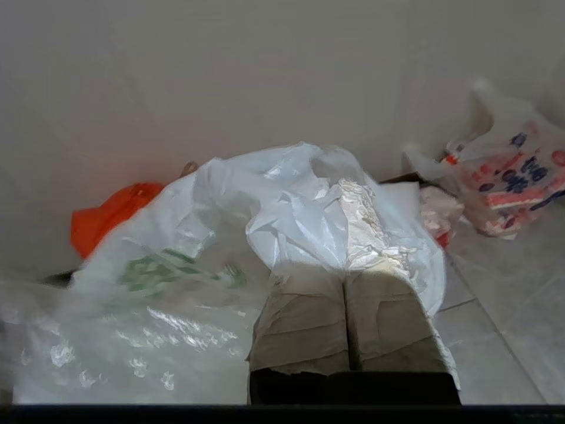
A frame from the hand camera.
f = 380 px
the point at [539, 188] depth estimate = 0.83 m
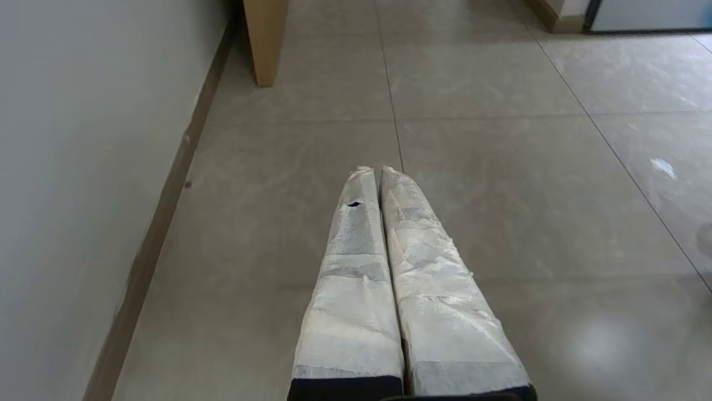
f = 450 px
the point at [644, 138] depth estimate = 1.36 m
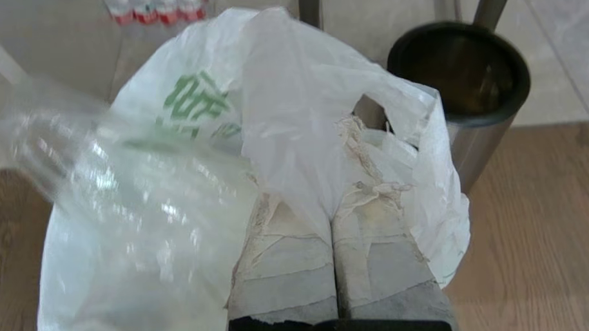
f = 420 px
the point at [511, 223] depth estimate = 0.85 m
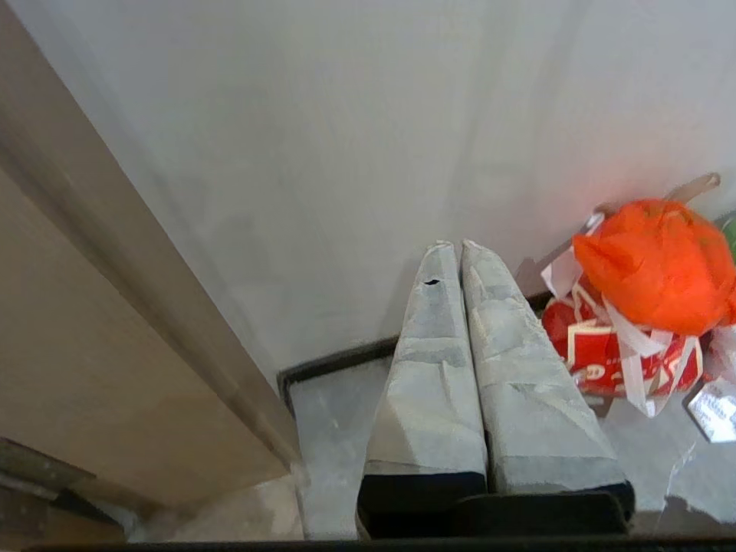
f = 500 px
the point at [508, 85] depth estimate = 0.51 m
